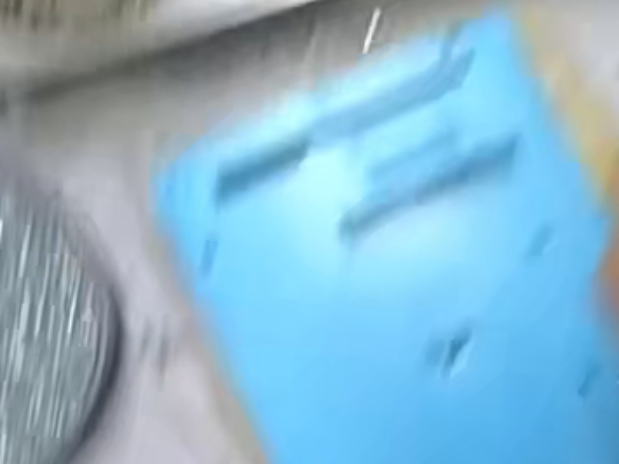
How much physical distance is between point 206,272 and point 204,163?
3.5 centimetres

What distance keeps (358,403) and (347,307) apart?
0.03 metres

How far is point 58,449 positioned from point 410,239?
0.541 feet

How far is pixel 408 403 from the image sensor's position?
31.3 cm

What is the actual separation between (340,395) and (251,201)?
0.222 feet

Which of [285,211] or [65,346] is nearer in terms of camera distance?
[285,211]

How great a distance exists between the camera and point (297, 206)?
316mm

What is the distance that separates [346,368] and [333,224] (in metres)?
0.05

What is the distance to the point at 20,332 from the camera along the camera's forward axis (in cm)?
38.9

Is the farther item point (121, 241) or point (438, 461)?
point (121, 241)

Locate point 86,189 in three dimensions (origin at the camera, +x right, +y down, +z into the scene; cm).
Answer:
(-8.4, -1.6, 38.8)

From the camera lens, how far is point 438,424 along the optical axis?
1.020ft

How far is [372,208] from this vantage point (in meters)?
0.31

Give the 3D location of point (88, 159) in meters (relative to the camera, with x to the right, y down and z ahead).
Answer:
(-0.083, -0.027, 0.386)

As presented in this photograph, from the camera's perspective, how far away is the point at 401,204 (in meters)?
0.31

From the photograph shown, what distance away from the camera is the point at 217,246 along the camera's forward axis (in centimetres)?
32.3

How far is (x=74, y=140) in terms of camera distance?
38.6cm

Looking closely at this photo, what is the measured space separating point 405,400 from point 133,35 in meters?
0.16

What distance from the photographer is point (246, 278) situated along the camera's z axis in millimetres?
322

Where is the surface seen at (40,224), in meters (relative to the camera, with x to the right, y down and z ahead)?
(-0.102, -0.003, 0.388)

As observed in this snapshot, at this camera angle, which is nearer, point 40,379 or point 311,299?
point 311,299
